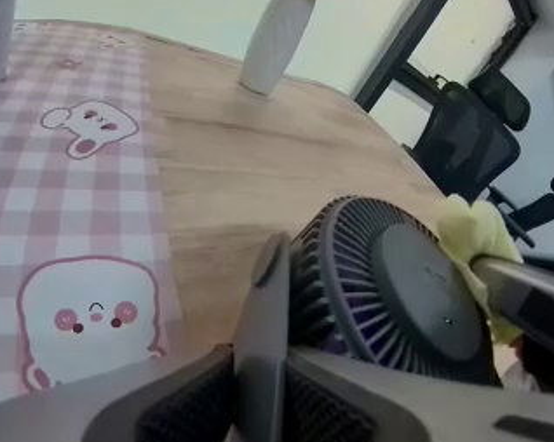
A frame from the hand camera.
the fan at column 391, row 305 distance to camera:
110 mm
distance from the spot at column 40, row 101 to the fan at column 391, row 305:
331 mm
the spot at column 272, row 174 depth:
282 mm
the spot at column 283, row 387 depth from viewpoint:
91 mm
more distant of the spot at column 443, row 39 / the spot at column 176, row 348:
The spot at column 443, row 39
